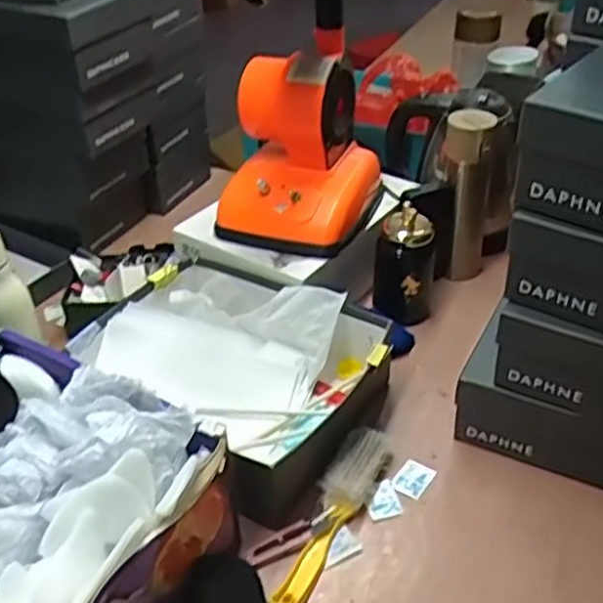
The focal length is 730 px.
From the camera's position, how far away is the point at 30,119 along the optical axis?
3.278 ft

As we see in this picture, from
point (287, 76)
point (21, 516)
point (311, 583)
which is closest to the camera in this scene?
point (21, 516)

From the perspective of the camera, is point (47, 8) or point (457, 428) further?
point (47, 8)

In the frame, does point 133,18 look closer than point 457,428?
No

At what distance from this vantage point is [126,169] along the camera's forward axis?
42.94 inches

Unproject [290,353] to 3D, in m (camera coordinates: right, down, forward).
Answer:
(-0.013, 0.061, 0.863)

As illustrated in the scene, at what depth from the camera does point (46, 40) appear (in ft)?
2.92

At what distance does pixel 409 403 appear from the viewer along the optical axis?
85.7cm

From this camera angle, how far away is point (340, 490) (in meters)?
0.73

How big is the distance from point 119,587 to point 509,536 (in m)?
0.38

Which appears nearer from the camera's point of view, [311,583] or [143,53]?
[311,583]

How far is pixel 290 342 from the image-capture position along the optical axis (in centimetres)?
86.5

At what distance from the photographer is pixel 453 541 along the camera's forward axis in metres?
0.71

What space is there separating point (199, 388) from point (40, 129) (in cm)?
43.6

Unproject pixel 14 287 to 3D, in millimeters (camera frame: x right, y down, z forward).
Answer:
(-306, -14, 789)

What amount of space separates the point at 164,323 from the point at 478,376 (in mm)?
367

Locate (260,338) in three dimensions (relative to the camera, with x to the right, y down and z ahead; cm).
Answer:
(-4.8, 4.4, 86.1)

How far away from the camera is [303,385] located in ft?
2.82

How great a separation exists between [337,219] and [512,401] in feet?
1.03

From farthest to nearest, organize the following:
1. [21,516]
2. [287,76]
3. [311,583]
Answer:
[287,76] > [311,583] > [21,516]

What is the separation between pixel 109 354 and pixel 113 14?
0.42m

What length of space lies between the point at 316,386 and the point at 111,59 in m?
0.49

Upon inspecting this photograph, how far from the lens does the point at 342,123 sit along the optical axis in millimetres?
960
